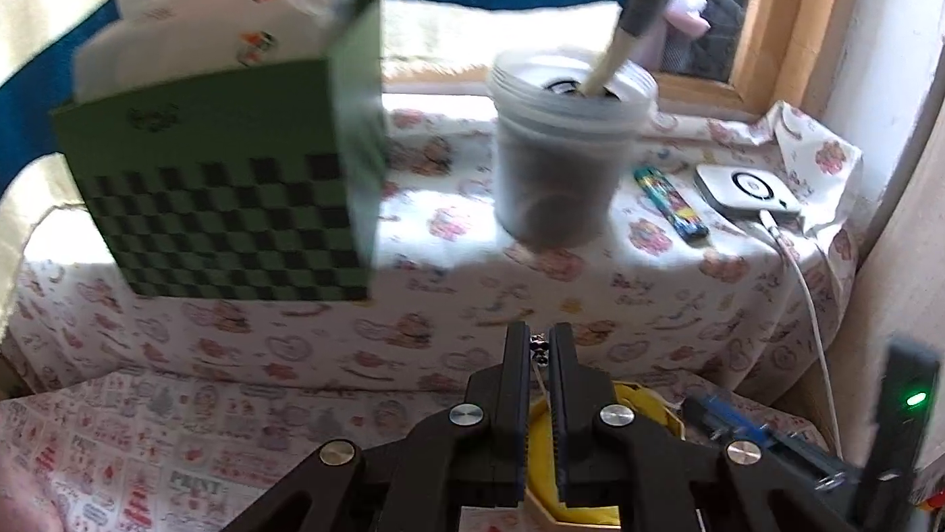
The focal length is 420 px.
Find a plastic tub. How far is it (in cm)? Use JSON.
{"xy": [563, 152], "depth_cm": 21.6}
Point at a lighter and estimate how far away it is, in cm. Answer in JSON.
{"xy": [653, 182], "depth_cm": 31.7}
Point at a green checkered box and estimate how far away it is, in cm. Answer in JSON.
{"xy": [240, 182], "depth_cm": 14.5}
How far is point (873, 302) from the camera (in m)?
0.285
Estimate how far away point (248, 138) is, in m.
0.133
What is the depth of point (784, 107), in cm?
33.4
